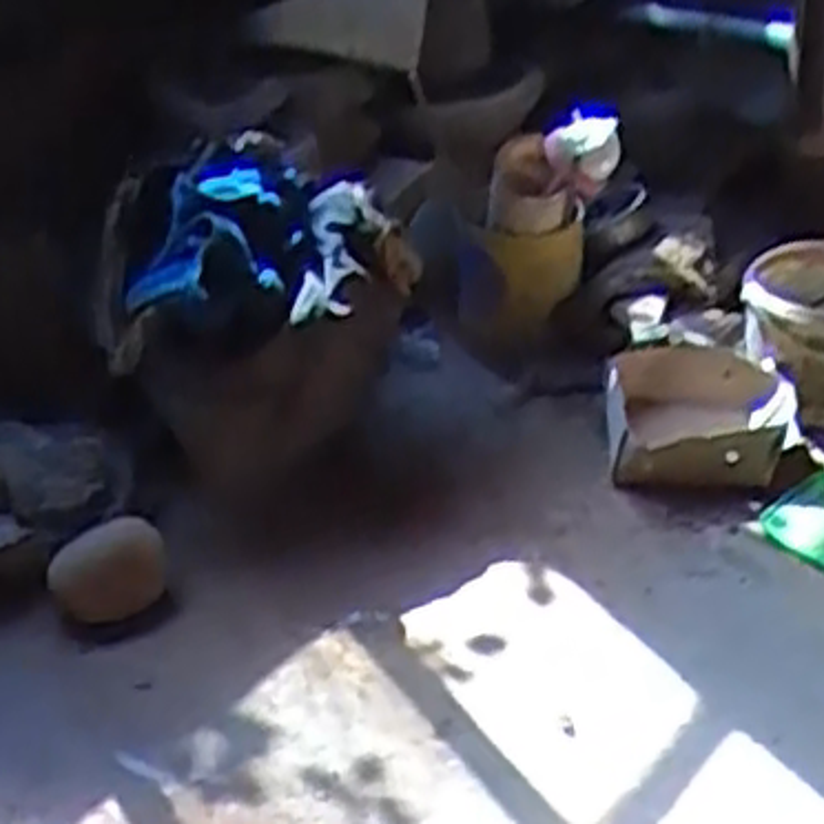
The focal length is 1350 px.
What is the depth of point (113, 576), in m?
1.220
